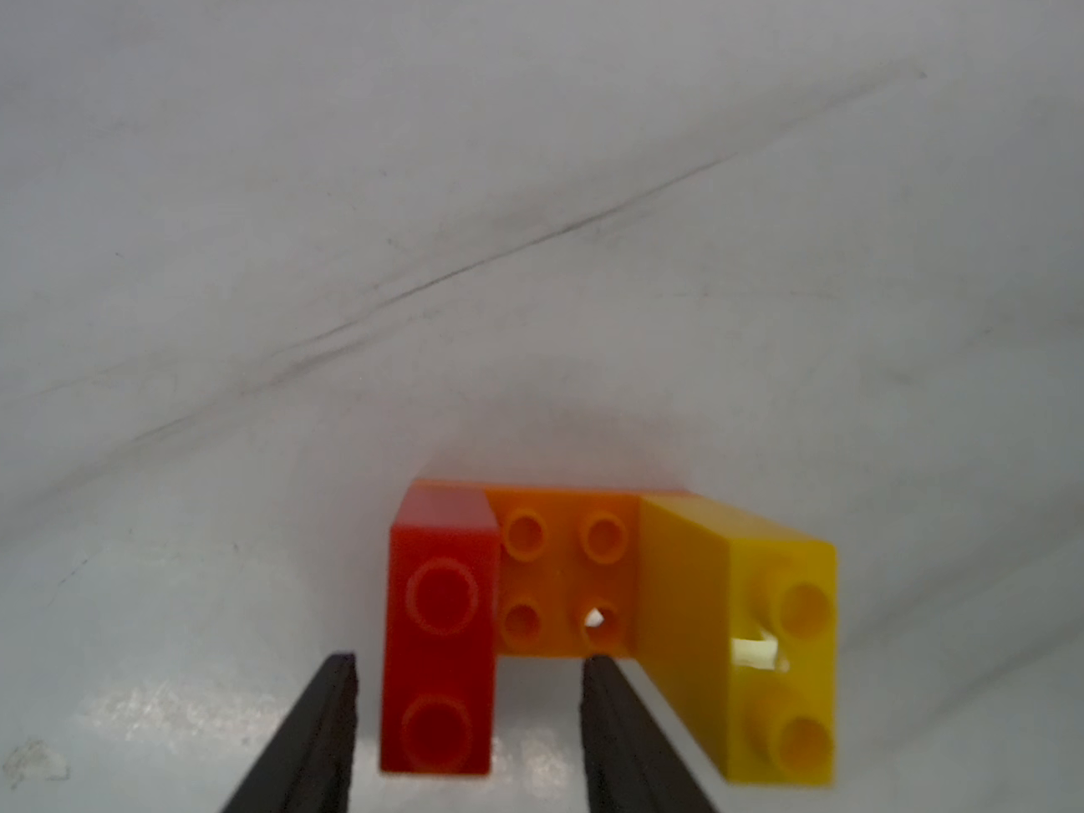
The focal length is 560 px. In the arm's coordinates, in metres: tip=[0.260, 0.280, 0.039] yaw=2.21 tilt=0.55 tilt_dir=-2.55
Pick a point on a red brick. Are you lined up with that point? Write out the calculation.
Red brick: at (440, 593)
Spot straight below the gripper: (470, 698)
Error right in the image ≈ -0.005 m
Error up in the image ≈ 0.022 m
Image right, in the arm's axes = (cos(yaw), sin(yaw)) = (cos(2.21), sin(2.21)) = (-0.597, 0.803)
Image up, in the arm's axes = (-sin(yaw), cos(yaw)) = (-0.803, -0.597)
Move = error right × image right + error up × image up = -0.005 × (-0.597, 0.803) + 0.022 × (-0.803, -0.597) = (-0.015, -0.017) m
Goal = tip + move = (0.260, 0.280) + (-0.015, -0.017) = (0.245, 0.263) m
Length of the move = √((-0.015)² + (-0.017)²) = 0.023 m
Lined up (within 0.02 m)? 0.023 ≥ 0.02, so no
